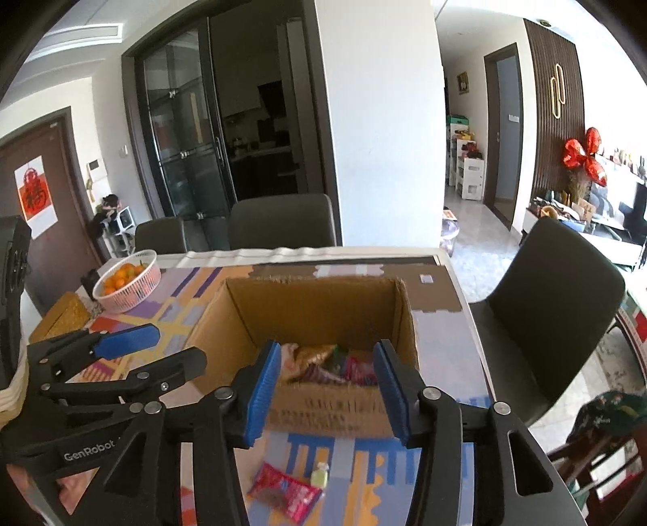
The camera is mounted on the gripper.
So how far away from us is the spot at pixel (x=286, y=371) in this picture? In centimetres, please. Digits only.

32.1

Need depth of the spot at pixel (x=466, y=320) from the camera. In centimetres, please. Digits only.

40.7

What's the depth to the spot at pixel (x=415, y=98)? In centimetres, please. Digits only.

95.2

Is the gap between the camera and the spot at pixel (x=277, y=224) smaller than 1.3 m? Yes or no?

yes

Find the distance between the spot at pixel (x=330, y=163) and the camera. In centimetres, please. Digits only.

124.1

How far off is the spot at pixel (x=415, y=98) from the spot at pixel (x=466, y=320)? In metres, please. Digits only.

1.135

